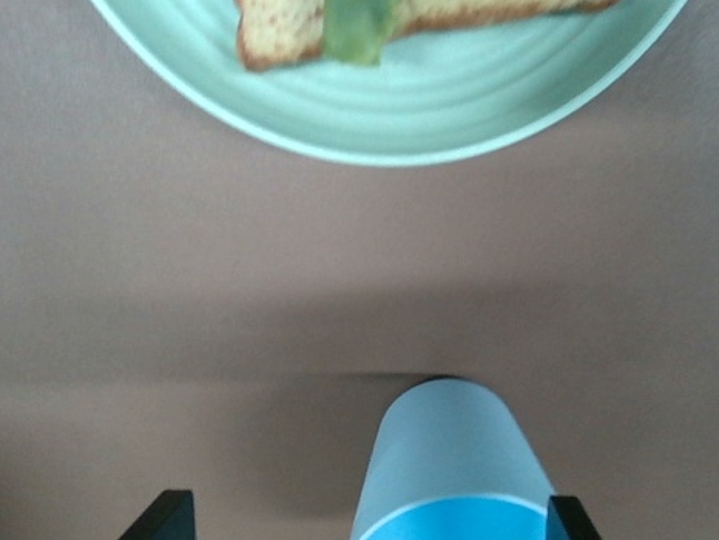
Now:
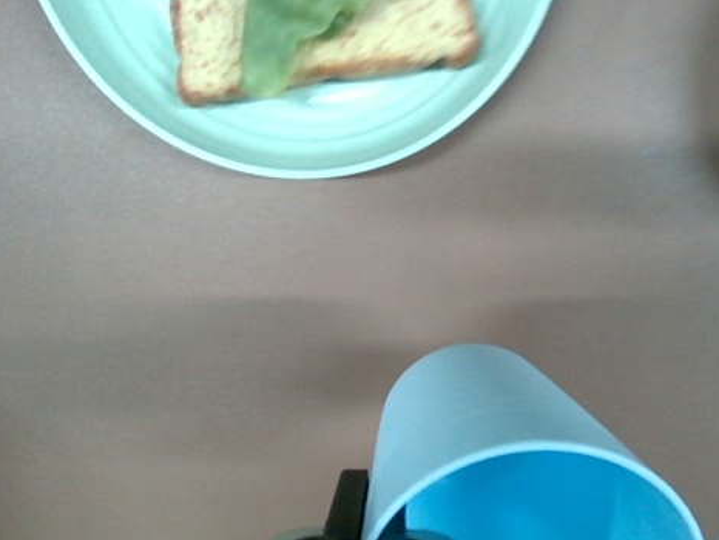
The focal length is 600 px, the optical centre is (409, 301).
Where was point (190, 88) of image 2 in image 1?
[254, 52]
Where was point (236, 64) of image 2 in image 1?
[313, 18]
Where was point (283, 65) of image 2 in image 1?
[379, 21]
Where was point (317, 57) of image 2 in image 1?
[419, 6]
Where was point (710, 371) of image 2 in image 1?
out of view
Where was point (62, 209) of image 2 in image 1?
[98, 199]
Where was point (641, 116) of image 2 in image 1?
out of view
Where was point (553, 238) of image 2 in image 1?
[688, 223]
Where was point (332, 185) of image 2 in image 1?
[424, 165]
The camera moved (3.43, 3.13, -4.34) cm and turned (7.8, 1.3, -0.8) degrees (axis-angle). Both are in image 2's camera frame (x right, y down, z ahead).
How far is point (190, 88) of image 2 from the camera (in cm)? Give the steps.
Same point in image 1: (254, 52)
Lens distortion: small
Corrected for the turn = (254, 52) rotated by (-7.8, -1.3, 0.8) degrees = (250, 140)
Shift in x = 250 − 190 = 60 px
Pixels from centre = 250 − 409 = -159 px
Depth = (focal length × move right − pixels from centre × move ahead) ÷ shift = (600 × 3.43 − (-159) × (-4.34)) ÷ 60 = (2058 − 690.06) ÷ 60 = 1367.94 ÷ 60 = 22.8 cm
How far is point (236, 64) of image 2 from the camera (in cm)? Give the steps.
Same point in image 1: (313, 18)
Lens distortion: small
Corrected for the turn = (313, 18) rotated by (-7.8, -1.3, 0.8) degrees = (308, 110)
Shift in x = 308 − 236 = 72 px
Pixels from centre = 308 − 409 = -101 px
Depth = (focal length × move right − pixels from centre × move ahead) ÷ shift = (600 × 3.43 − (-101) × (-4.34)) ÷ 72 = (2058 − 438.34) ÷ 72 = 1619.66 ÷ 72 = 22.5 cm
